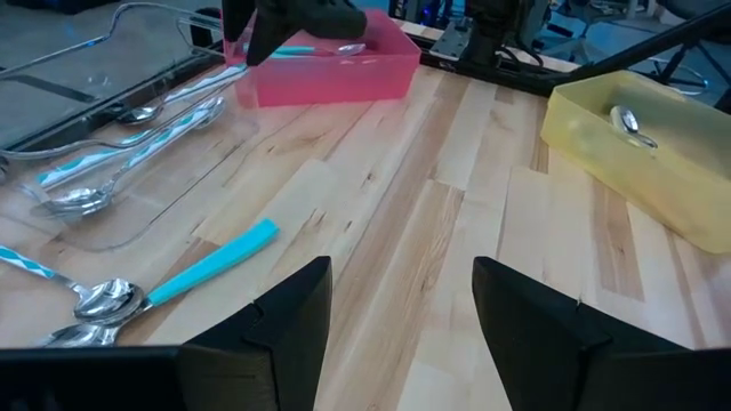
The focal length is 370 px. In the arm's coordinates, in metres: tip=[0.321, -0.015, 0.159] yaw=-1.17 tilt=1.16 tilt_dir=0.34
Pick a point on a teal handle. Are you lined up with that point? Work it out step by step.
Teal handle: pixel (257, 238)
Going straight down, the gripper lands: below the image
Offset right in the image ≈ -0.087 m
Offset up in the image ≈ 0.144 m
Image right, in the arm's axes = (cos(yaw), sin(yaw)) = (cos(-1.17), sin(-1.17)) = (0.390, -0.921)
Image up, in the arm's axes = (-sin(yaw), cos(yaw)) = (0.921, 0.390)
Move = offset right * image right + offset up * image up = -0.087 * (0.390, -0.921) + 0.144 * (0.921, 0.390) = (0.099, 0.136) m
Goal = tip + move = (0.321, -0.015) + (0.099, 0.136) = (0.420, 0.121) m
Distance to move = sqrt(0.099^2 + 0.136^2) = 0.168 m
Lined up (within 0.02 m)? 0.168 >= 0.02, so no
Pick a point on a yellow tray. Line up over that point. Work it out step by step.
Yellow tray: pixel (671, 177)
Going straight down, the gripper lands: below the image
Offset right in the image ≈ 0.317 m
Offset up in the image ≈ 0.231 m
Image right, in the arm's axes = (cos(yaw), sin(yaw)) = (cos(-1.17), sin(-1.17)) = (0.390, -0.921)
Image up, in the arm's axes = (-sin(yaw), cos(yaw)) = (0.921, 0.390)
Move = offset right * image right + offset up * image up = 0.317 * (0.390, -0.921) + 0.231 * (0.921, 0.390) = (0.336, -0.202) m
Goal = tip + move = (0.321, -0.015) + (0.336, -0.202) = (0.657, -0.217) m
Distance to move = sqrt(0.336^2 + (-0.202)^2) = 0.392 m
Already lined up (within 0.02 m)? 0.392 >= 0.02, so no
